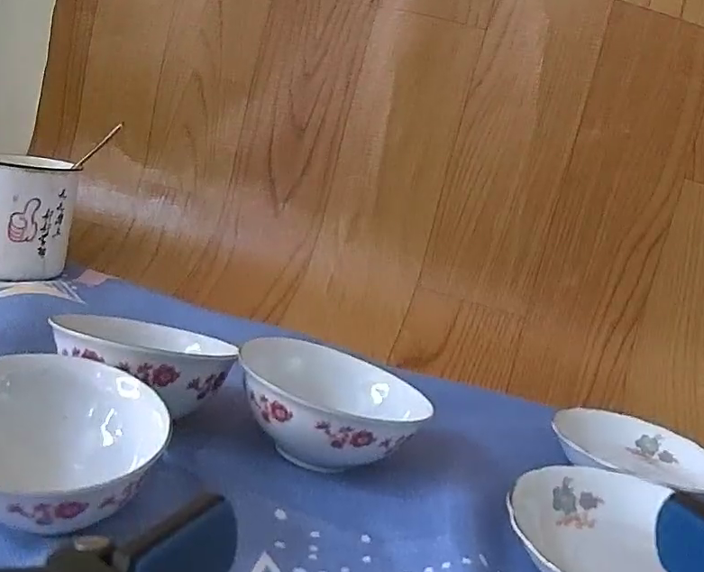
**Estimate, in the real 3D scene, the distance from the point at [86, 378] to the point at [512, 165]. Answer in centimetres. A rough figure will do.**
Around 36 cm.

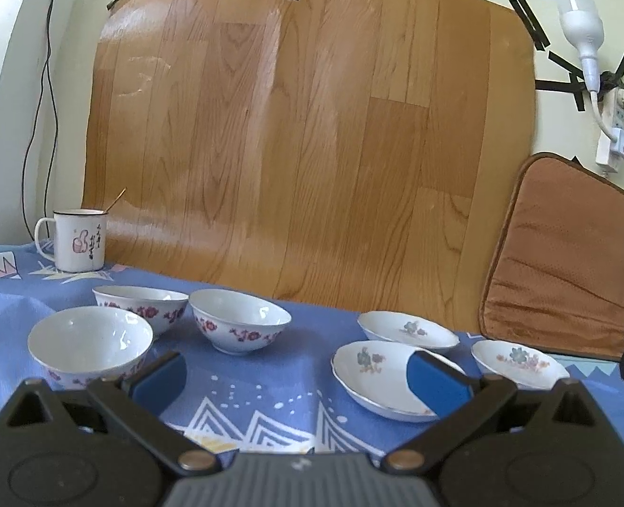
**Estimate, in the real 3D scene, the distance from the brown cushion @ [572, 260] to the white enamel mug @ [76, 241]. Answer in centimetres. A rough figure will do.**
Around 75 cm.

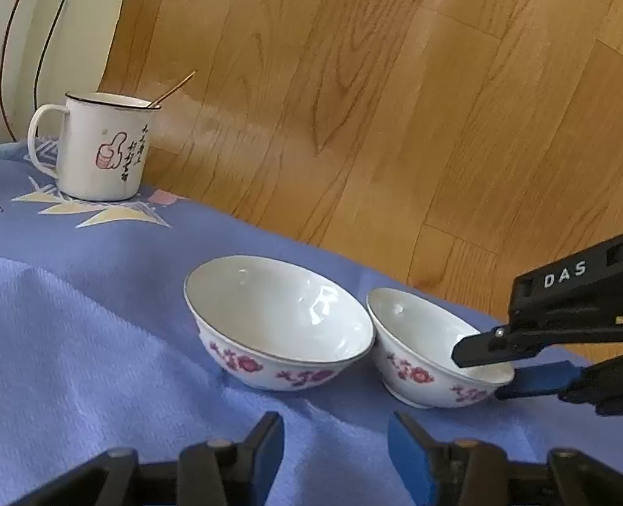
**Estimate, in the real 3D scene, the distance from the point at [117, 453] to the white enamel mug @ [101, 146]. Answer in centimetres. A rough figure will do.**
Around 31 cm.

